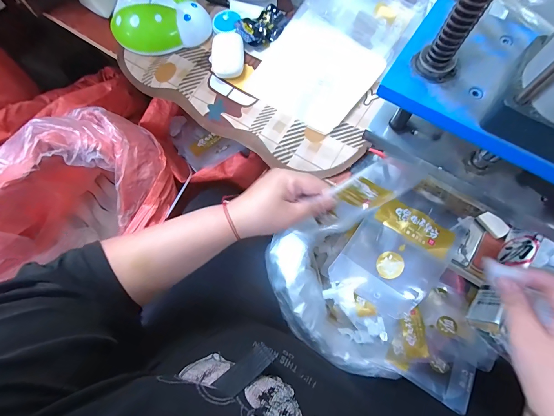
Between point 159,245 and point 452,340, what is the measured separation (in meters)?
0.53

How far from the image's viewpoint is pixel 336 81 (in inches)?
20.21

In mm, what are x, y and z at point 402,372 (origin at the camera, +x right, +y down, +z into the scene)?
(222, 290, 514)

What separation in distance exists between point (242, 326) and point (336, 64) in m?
0.53

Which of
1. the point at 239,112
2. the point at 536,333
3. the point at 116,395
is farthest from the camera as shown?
the point at 239,112

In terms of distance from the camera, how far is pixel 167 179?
56.5 cm

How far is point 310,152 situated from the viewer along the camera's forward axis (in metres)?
0.48

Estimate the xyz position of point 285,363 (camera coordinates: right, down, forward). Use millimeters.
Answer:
(10, 200, 374)

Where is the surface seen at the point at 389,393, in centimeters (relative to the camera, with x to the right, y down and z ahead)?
(20.0, 33.0, 51.8)

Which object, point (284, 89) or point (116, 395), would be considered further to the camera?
point (284, 89)

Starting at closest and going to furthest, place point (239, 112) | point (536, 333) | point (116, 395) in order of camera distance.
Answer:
point (116, 395) < point (536, 333) < point (239, 112)

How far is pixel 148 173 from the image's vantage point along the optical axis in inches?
21.21

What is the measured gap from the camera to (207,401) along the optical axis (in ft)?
0.80

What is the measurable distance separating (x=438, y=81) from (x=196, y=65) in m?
0.44

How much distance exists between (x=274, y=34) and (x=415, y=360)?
2.125 ft

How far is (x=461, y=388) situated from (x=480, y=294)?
21.9cm

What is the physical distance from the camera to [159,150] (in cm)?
57.1

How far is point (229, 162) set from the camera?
0.60 meters

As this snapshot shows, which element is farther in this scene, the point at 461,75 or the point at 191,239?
the point at 191,239

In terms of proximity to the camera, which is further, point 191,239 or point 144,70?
point 144,70

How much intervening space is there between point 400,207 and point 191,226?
26.7 cm

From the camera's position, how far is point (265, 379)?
32.7 cm

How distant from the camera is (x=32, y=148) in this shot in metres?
0.46
